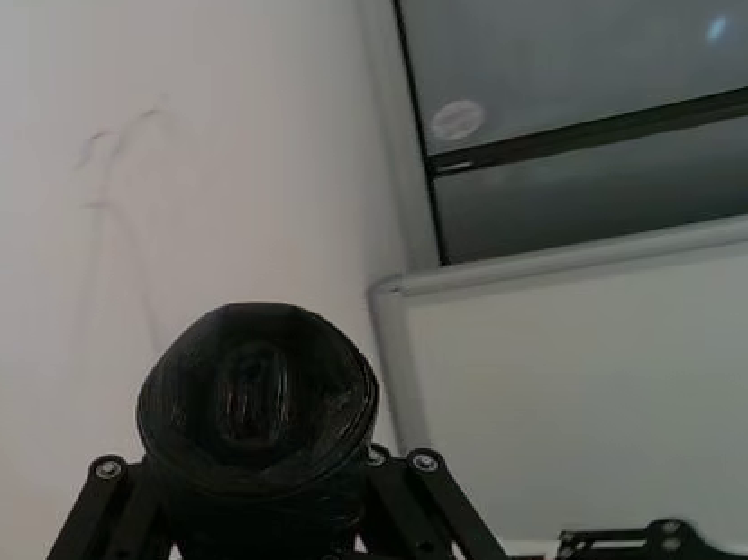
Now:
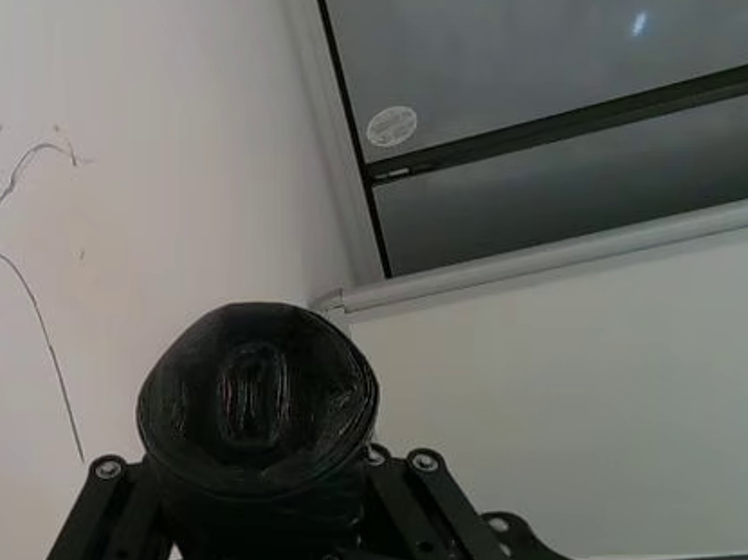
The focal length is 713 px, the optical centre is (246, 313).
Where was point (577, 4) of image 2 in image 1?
[651, 5]
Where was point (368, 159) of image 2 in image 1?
[431, 151]
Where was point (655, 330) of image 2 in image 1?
[709, 329]
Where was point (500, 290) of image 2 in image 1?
[555, 283]
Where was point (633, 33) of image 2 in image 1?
[708, 35]
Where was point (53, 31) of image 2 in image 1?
[158, 17]
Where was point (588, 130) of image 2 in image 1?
[655, 131]
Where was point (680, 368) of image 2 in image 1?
[733, 368]
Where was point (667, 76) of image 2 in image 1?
[741, 79]
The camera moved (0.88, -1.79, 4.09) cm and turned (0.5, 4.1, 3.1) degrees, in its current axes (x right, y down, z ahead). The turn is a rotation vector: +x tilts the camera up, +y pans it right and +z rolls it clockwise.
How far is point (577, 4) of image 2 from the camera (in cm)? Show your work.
In image 1: (651, 5)
Lens distortion: small
Corrected for the turn = (651, 5) rotated by (-0.5, -4.1, -3.1) degrees = (569, 4)
Shift in x = 569 - 577 = -8 px, too small to triangulate
Estimated depth ≈ 89.5 cm
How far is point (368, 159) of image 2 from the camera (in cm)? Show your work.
In image 1: (431, 151)
Lens distortion: small
Corrected for the turn = (431, 151) rotated by (-0.5, -4.1, -3.1) degrees = (369, 152)
Shift in y = 152 - 159 = -7 px, too small to triangulate
Estimated depth ≈ 102.7 cm
